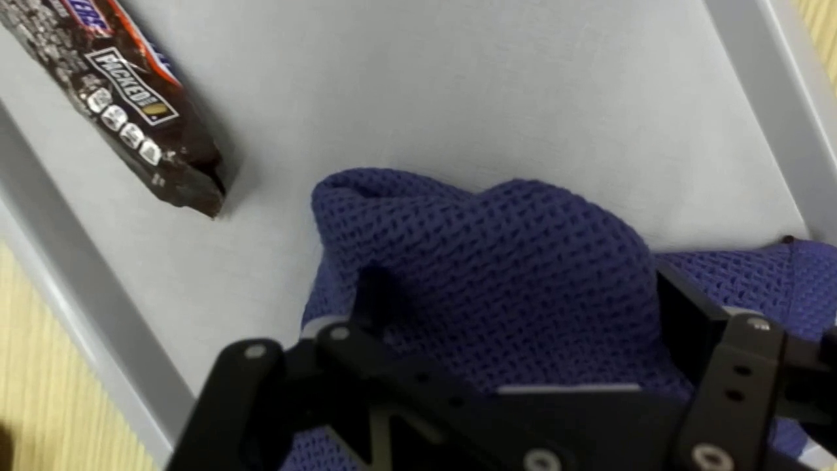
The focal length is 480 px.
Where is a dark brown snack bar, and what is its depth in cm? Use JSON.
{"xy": [80, 34], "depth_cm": 17.1}
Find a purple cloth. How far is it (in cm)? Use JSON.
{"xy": [521, 267], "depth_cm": 13.6}
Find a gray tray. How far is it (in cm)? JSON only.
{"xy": [585, 95], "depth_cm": 19.1}
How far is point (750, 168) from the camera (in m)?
0.195
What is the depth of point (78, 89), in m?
0.168
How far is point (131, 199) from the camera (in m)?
0.197
